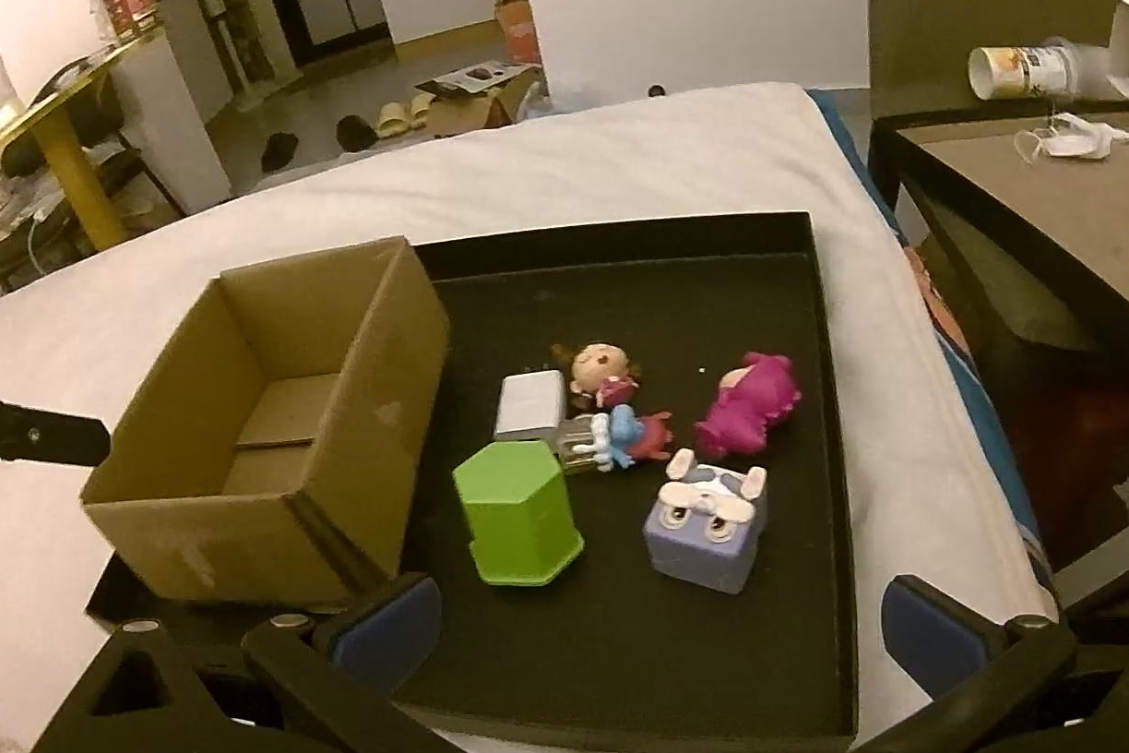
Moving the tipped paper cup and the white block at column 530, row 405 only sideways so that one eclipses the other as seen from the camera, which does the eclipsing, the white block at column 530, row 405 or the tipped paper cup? The white block
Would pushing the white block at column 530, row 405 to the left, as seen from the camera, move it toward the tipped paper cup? No
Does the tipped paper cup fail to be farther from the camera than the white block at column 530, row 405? No
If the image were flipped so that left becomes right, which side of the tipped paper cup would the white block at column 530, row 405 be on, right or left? Right
